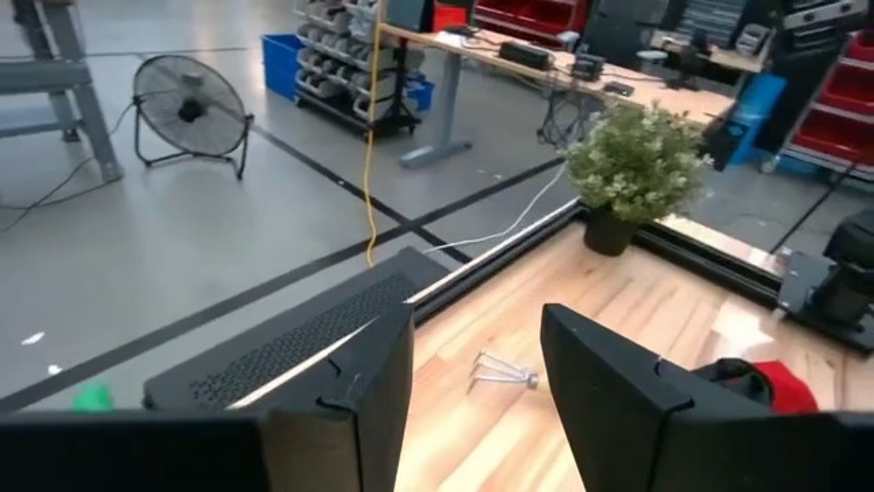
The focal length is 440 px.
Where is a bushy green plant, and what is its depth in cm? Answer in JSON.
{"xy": [635, 164], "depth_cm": 56.5}
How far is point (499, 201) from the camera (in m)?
2.65
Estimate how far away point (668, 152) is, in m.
0.56
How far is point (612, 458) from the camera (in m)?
0.07
